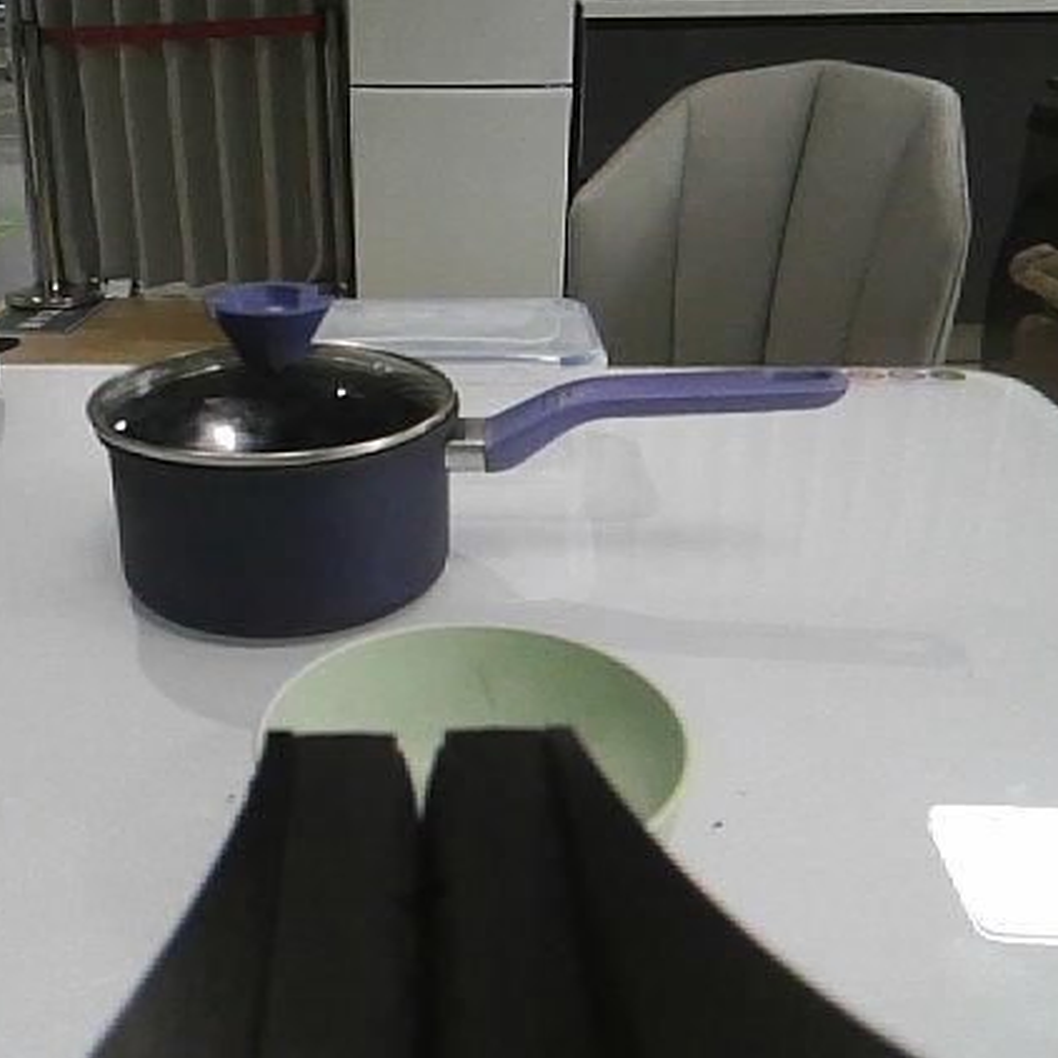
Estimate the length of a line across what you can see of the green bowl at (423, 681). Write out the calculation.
True size ≈ 13.1 cm
Opposite edges: (281, 692), (684, 736)
Size in the image = √((684 - 281)² + (736 - 692)²) = 405 px
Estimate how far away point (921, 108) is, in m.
1.501
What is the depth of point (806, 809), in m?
0.440
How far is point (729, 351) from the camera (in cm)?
168.2
